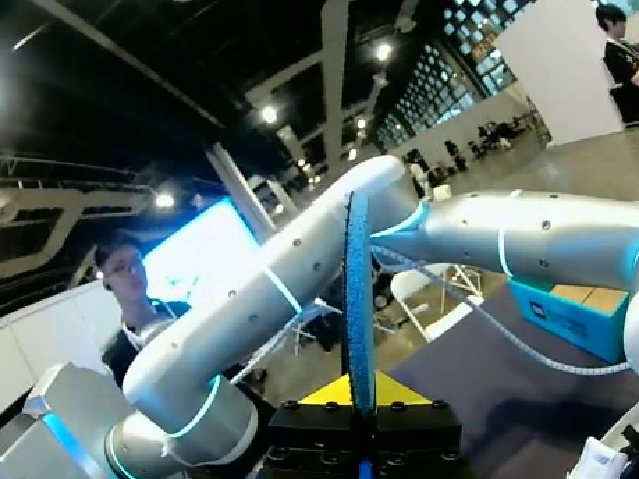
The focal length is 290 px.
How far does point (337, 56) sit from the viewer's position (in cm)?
563.3

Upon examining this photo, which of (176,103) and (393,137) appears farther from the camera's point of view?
(393,137)

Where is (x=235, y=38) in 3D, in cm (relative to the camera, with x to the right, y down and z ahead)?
(-160.0, -350.4, 410.5)

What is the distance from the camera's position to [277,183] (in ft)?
23.747

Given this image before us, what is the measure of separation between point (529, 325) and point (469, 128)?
7.438 m

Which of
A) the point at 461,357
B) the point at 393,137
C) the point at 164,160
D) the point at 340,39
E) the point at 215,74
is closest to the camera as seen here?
the point at 461,357

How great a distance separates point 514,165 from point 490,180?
0.725 metres

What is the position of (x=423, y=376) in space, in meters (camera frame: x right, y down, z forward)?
(0.307, 0.415, 0.776)

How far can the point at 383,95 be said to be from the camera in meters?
7.270

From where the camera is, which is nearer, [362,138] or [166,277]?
[166,277]

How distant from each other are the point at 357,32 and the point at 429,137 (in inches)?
133.29

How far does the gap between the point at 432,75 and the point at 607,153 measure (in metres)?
5.167

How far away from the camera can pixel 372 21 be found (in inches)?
193.04

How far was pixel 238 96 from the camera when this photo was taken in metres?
5.483

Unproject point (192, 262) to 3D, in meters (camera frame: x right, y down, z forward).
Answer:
(-0.829, 0.132, 1.781)

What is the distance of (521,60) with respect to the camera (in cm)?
397.2

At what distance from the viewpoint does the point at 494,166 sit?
19.175 feet

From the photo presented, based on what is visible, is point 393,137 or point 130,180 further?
point 393,137

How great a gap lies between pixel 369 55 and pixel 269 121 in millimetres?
2876

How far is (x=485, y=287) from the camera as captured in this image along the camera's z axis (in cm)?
244.8

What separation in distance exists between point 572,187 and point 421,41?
5633mm

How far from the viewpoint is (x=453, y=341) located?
830 millimetres

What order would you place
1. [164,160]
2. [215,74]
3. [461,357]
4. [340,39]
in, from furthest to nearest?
[164,160] → [340,39] → [215,74] → [461,357]
